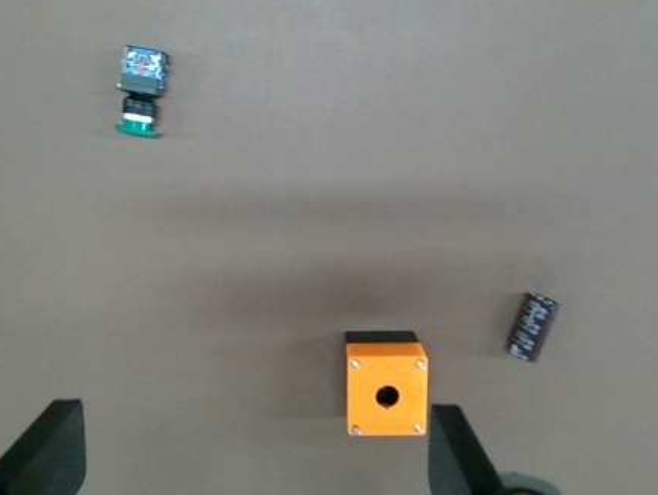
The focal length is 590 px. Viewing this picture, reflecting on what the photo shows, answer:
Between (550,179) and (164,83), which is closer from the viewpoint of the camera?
(164,83)

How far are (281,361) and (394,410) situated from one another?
123 mm

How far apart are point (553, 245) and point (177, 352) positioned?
387mm

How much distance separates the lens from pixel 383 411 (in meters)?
0.558

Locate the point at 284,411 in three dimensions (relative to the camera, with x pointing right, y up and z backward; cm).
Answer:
(-4.6, -16.8, -62.0)

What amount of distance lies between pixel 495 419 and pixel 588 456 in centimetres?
10.8

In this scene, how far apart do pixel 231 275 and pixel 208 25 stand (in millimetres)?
239

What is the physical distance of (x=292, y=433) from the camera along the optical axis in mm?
626

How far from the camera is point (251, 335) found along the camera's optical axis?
599 millimetres

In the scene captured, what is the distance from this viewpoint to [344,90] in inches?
21.39

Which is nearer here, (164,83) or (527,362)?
(164,83)

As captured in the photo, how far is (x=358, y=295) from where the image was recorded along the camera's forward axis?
59.2 centimetres

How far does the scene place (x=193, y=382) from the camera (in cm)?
61.0

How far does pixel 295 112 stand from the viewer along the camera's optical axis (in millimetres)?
547

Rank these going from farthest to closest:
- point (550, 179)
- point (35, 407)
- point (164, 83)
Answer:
point (35, 407) > point (550, 179) > point (164, 83)

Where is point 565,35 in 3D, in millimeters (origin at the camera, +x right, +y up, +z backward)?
(217, 194, -536)

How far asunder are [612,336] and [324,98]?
1.222 feet

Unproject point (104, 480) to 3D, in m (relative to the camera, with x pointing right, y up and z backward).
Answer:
(-0.239, -0.247, -0.634)

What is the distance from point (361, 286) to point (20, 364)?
1.175 feet

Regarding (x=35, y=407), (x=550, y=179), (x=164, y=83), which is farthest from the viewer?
(x=35, y=407)

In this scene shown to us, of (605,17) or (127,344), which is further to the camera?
(127,344)

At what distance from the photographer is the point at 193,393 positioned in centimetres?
61.3

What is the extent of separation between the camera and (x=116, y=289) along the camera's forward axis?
22.99 inches
